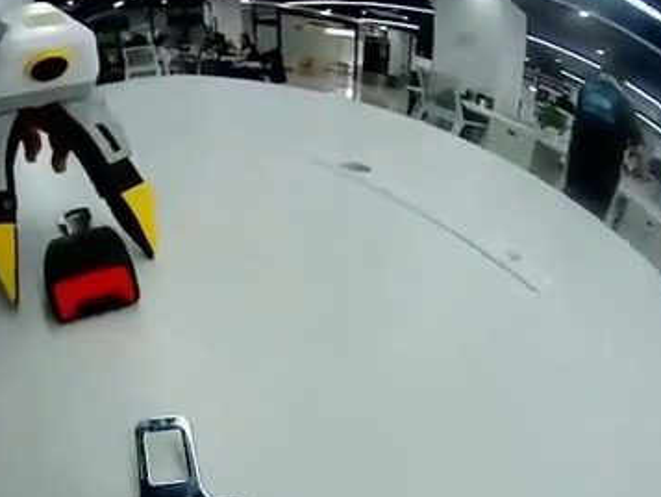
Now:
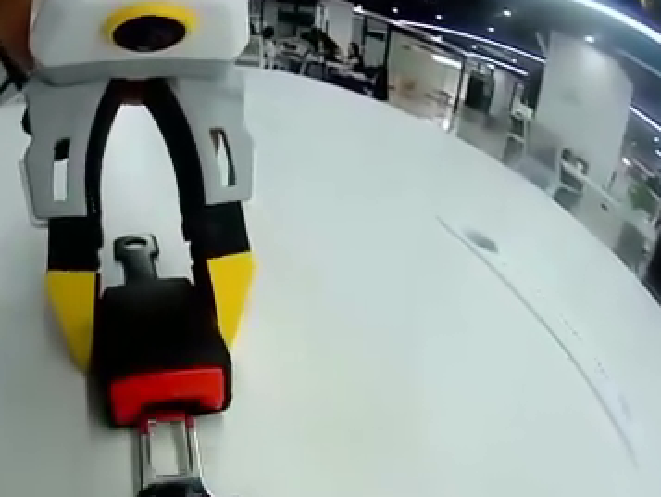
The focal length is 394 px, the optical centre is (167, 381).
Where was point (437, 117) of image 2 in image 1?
[339, 88]
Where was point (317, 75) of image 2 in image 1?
[213, 71]
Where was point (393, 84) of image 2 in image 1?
[290, 66]
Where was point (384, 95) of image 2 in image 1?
[281, 78]
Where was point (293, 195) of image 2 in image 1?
[188, 169]
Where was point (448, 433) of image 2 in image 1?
[330, 284]
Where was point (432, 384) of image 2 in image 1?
[311, 259]
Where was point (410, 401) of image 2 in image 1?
[293, 271]
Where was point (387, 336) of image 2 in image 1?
[270, 238]
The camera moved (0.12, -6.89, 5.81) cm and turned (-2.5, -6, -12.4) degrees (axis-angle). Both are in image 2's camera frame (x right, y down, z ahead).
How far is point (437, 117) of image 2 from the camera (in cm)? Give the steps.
In image 1: (339, 88)
Lens distortion: too large to triangulate
Estimated depth ≈ 312.2 cm
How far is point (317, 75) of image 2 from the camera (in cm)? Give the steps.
In image 1: (213, 71)
Lens distortion: too large to triangulate
Estimated depth ≈ 318.3 cm
